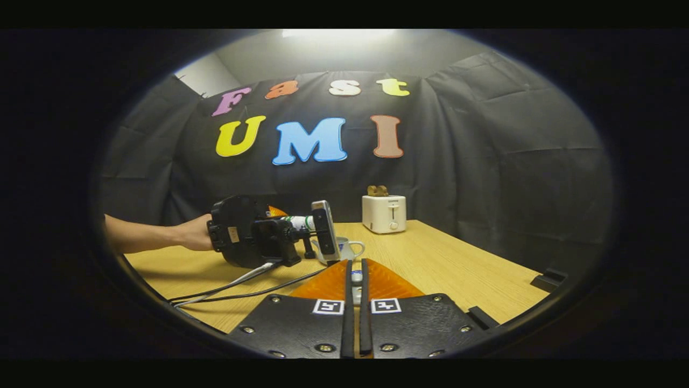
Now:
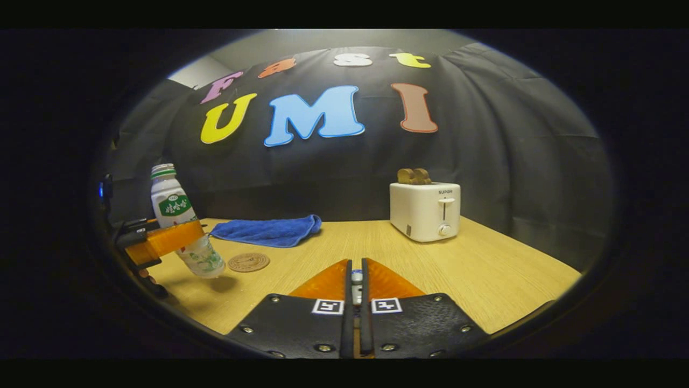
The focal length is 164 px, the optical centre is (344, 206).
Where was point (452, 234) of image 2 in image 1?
[400, 229]
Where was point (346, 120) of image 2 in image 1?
[334, 148]
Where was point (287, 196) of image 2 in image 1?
[288, 203]
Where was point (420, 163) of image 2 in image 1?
[386, 180]
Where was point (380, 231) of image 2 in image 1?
[354, 229]
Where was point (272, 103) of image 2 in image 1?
[279, 128]
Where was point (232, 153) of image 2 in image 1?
[244, 166]
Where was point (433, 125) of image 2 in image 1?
[399, 151]
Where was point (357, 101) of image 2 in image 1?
[343, 132]
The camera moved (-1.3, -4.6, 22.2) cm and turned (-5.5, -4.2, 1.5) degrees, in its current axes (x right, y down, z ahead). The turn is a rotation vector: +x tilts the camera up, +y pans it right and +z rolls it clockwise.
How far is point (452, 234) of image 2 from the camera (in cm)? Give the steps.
Same point in image 1: (400, 229)
Lens distortion: too large to triangulate
Depth ≈ 34.4 cm
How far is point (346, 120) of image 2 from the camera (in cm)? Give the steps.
Same point in image 1: (334, 148)
Lens distortion: too large to triangulate
Depth ≈ 50.1 cm
